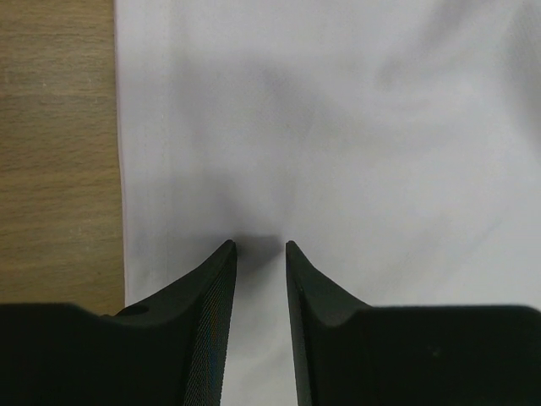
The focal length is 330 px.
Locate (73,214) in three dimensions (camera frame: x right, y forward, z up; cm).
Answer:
(-8.1, 13.4, -0.3)

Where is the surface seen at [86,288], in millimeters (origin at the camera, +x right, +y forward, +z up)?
(-82, 144, -35)

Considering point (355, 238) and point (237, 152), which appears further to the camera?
point (355, 238)

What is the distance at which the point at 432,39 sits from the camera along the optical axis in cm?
14.6

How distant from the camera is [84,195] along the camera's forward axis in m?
0.133

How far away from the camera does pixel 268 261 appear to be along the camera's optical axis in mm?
160

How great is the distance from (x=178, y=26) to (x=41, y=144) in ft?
0.224

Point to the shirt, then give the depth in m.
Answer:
(203, 152), 0.138 m

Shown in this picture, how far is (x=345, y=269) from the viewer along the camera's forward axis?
171mm

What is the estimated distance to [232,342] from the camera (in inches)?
6.66

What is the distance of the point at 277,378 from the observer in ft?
0.599

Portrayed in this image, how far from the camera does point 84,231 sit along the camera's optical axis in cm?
13.7

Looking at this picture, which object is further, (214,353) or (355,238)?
(355,238)

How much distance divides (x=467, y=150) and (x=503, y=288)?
0.096m

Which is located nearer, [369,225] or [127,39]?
[127,39]

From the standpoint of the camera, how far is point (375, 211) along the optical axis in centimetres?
16.5

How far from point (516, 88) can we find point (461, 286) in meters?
0.111

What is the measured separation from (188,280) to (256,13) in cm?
10.3
